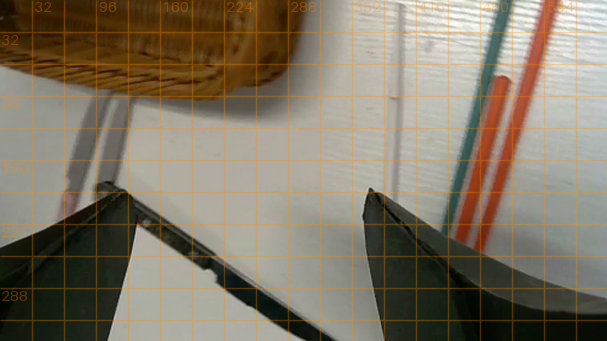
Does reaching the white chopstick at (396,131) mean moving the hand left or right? right
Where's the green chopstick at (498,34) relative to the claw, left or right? right
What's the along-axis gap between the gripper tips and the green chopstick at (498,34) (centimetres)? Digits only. 10.7
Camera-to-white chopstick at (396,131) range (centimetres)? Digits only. 25.9
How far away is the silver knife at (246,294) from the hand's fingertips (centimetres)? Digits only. 18.8
